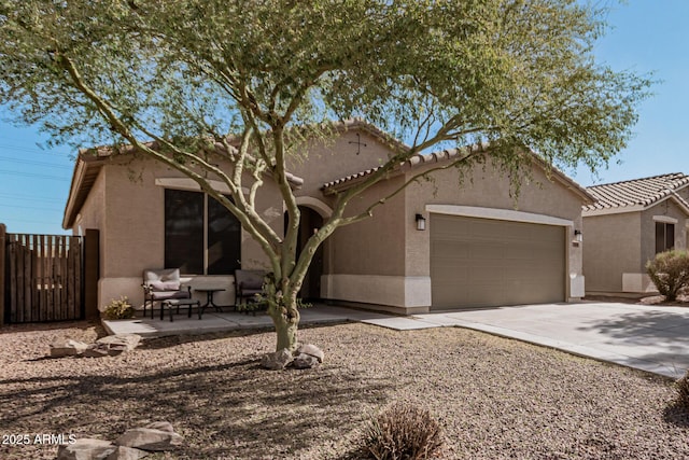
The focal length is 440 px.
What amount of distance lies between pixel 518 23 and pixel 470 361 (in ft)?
15.6

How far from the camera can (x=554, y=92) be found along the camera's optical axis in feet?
19.9

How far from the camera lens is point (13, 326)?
9.50 m

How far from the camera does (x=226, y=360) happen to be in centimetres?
636

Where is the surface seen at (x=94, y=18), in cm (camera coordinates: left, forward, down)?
(271, 473, -229)

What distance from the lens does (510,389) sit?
502 cm

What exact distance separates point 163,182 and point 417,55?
24.9 ft

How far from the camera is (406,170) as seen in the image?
34.9 feet

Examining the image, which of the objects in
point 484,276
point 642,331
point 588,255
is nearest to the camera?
point 642,331

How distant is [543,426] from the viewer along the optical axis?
397 centimetres

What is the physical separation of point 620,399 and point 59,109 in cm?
796

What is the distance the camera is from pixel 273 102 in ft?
17.8

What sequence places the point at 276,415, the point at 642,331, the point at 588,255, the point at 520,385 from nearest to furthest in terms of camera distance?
the point at 276,415
the point at 520,385
the point at 642,331
the point at 588,255

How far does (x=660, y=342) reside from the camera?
7703mm

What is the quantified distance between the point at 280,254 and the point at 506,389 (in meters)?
3.41

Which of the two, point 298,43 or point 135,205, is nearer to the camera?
point 298,43

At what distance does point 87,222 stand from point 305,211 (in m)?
6.75

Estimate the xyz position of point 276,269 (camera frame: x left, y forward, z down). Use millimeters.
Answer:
(959, 6125, 559)

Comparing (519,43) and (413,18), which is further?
(519,43)

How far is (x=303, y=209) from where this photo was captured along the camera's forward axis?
1459 cm

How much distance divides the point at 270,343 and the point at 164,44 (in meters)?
4.86

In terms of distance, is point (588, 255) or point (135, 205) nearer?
point (135, 205)

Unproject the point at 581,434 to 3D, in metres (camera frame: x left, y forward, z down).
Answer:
(-2.07, 3.81, 1.79)
